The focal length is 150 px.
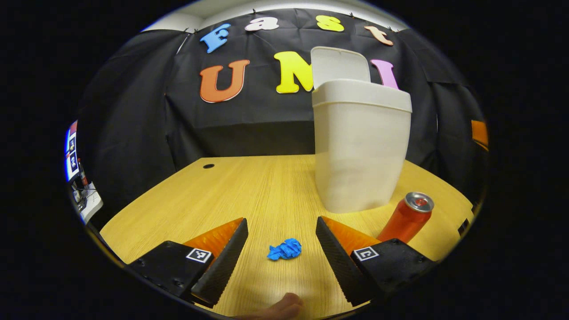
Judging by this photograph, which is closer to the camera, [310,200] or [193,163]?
[310,200]

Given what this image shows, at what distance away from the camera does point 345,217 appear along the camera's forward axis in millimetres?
249

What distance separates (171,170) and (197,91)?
0.558 metres

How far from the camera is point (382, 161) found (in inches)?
8.32

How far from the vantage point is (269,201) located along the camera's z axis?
1.077 ft

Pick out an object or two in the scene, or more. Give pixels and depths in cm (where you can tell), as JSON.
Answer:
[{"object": "small blue crumpled paper ball", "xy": [285, 248], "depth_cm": 17.2}, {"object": "red pop can", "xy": [405, 218]}, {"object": "tall white plastic bin", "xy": [360, 144], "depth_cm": 20.5}]

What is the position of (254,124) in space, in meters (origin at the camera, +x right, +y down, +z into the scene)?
(-0.133, -0.212, 0.637)

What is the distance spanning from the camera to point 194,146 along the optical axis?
27.41 inches

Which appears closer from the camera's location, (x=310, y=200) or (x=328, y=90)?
(x=328, y=90)

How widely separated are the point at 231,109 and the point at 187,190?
477mm

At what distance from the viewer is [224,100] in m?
0.608

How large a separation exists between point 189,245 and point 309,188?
338 mm

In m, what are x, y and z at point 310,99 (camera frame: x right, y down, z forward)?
(0.130, -0.345, 0.597)

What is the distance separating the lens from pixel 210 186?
398 millimetres

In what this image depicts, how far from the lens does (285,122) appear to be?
62.3 centimetres

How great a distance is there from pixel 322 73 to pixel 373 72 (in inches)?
19.53

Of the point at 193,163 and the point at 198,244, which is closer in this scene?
the point at 198,244

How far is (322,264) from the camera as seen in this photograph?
149 millimetres
